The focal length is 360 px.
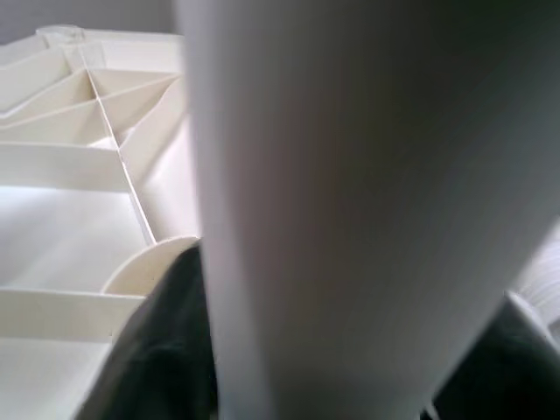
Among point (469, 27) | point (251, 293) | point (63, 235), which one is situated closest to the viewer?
point (469, 27)

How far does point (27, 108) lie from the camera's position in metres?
0.360

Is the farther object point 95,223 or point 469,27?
point 95,223

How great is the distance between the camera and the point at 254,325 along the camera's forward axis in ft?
0.207

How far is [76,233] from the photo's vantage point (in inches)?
8.82

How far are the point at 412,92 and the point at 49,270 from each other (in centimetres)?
21.1

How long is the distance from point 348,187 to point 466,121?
0.68 inches

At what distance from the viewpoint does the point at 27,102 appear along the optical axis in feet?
1.210

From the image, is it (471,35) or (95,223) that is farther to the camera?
(95,223)

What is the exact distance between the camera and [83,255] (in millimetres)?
207

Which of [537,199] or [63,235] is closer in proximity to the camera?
[537,199]

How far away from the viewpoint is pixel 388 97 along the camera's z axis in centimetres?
4.4

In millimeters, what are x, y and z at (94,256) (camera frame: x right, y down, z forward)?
(-110, 30, 207)

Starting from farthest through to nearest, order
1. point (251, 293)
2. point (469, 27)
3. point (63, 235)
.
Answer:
point (63, 235) > point (251, 293) > point (469, 27)

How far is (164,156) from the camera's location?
0.323m

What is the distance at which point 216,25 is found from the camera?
0.143 feet

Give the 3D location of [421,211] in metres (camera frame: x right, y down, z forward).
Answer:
(0.020, 0.001, 0.051)

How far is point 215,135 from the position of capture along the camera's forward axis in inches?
2.14

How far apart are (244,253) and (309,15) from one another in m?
0.037

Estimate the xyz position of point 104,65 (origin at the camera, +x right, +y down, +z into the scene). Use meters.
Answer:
(-0.228, -0.182, 0.449)

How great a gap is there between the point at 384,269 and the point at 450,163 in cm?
1.9

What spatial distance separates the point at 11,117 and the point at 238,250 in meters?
0.396

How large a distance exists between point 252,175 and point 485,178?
1.31 inches
